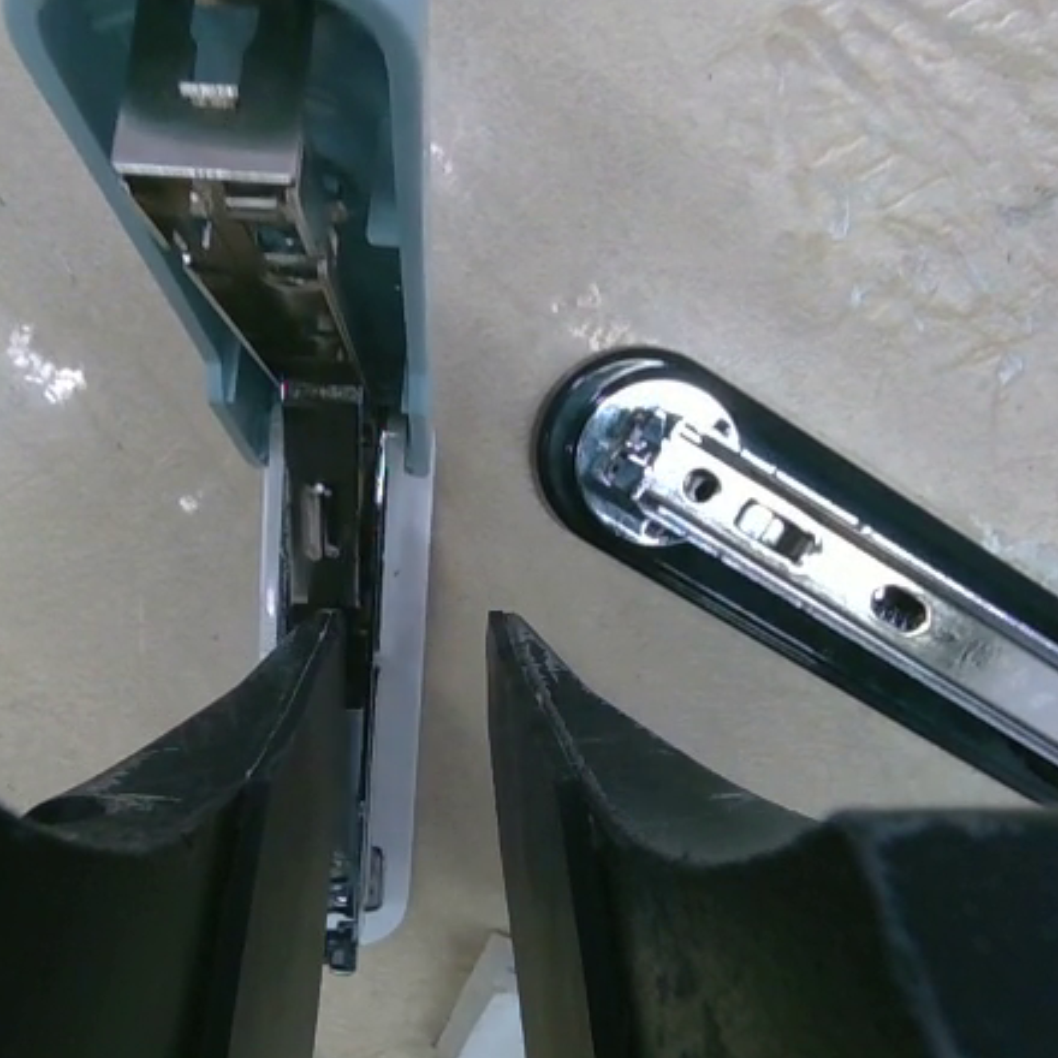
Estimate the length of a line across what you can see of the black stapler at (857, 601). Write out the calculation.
Physical size ≈ 3.5 cm
Opposite edges: (815, 673), (915, 506)
Size in the image = sqrt((915 - 815)^2 + (673 - 506)^2) = 195 px
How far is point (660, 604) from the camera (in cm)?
17.5
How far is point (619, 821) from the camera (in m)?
0.068
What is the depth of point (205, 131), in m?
0.067
